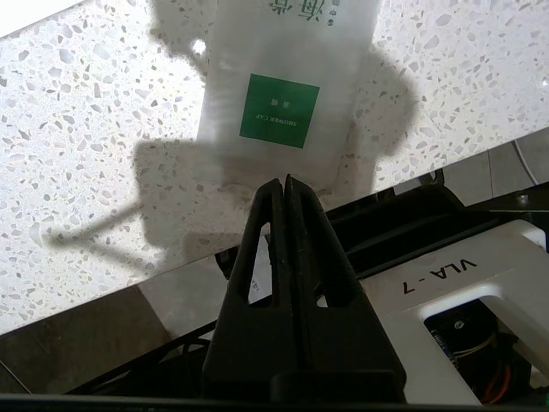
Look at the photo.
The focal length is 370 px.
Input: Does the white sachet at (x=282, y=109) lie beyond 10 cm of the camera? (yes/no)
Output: yes
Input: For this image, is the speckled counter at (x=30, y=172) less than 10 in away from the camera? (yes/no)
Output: yes
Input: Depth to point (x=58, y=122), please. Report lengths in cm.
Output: 16.0 cm
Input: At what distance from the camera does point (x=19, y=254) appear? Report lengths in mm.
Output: 182 mm
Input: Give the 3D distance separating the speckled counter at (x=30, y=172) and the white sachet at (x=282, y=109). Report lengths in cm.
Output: 12.0 cm
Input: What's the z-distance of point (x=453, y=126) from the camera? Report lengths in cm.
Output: 18.9 cm
